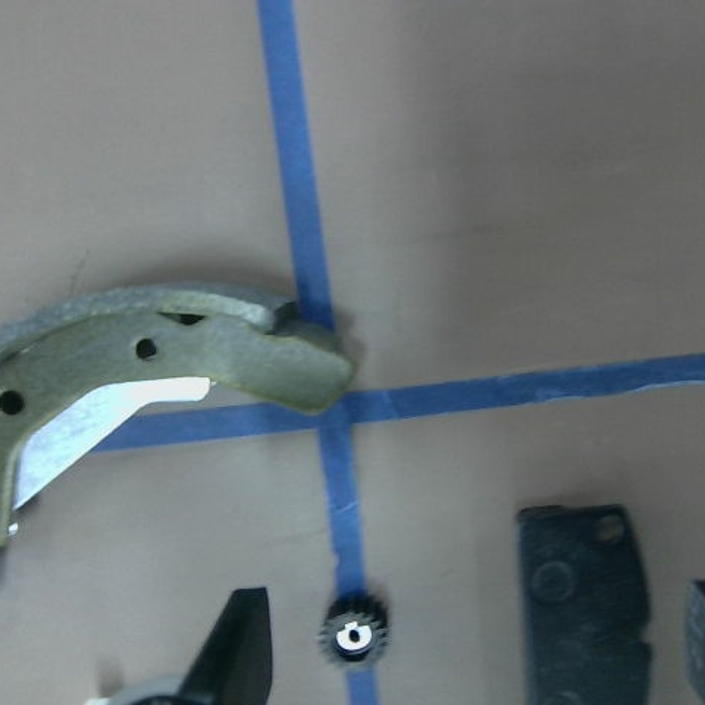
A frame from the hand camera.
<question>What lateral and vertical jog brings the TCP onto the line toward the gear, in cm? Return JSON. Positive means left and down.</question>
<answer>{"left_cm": 3.4, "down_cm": 3.7}</answer>
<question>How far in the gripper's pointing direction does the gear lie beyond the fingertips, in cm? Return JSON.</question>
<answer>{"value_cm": 5.3}</answer>
